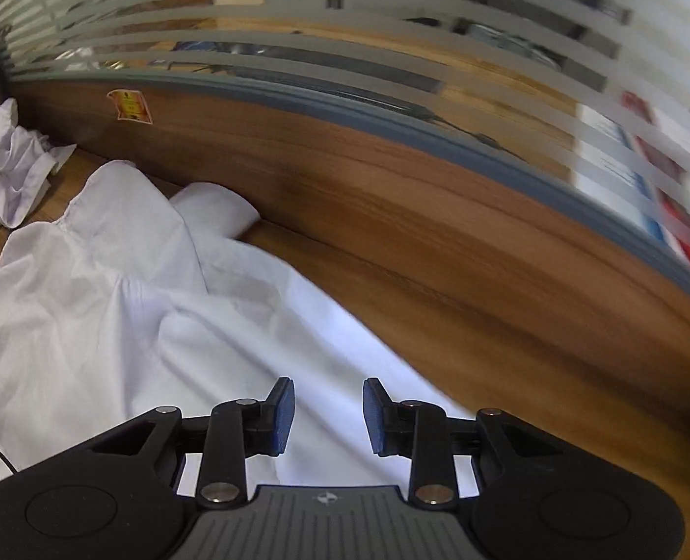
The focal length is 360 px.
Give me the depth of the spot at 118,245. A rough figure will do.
325 millimetres.
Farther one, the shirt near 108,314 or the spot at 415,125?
The shirt near 108,314.
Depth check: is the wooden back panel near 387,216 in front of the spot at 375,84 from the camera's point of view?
No.
